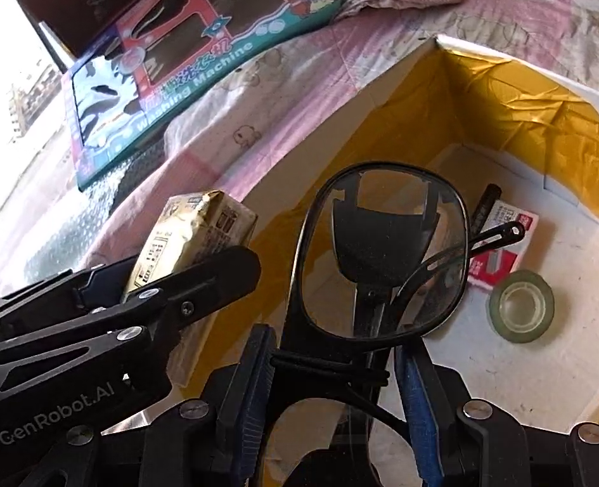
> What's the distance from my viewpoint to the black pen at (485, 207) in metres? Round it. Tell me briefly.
Maybe 0.28 metres.
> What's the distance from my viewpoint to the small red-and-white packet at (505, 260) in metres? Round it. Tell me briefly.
Maybe 0.25 metres.
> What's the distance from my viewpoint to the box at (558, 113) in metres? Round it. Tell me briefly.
Maybe 0.20 metres.
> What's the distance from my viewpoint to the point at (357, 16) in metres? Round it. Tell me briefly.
Maybe 0.48 metres.
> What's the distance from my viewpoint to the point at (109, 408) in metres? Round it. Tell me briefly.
Maybe 0.08 metres.
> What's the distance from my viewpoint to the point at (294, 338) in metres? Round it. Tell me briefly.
Maybe 0.11 metres.
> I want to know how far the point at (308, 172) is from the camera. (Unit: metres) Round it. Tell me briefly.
Around 0.26 metres.
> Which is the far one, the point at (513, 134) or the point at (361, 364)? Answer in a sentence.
The point at (513, 134) is more distant.
